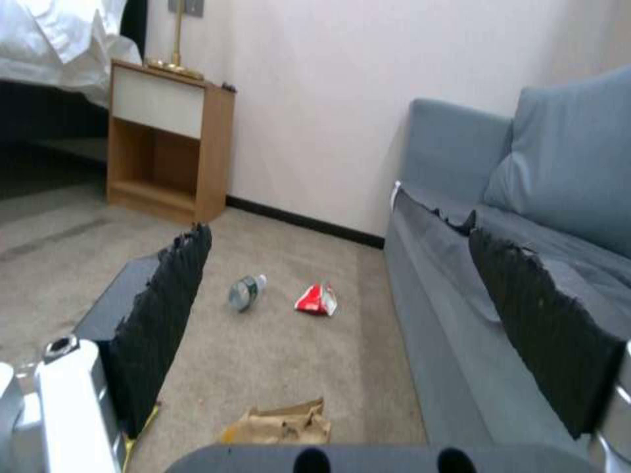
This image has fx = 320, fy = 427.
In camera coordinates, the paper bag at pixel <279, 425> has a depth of 0.5 m.
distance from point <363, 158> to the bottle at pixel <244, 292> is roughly 0.9 m
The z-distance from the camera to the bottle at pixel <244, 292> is 0.9 m.
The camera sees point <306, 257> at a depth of 1.3 m.
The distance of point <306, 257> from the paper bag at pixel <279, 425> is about 0.8 m.
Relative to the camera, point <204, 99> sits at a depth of 1.2 m.
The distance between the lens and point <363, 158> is 1.6 m.
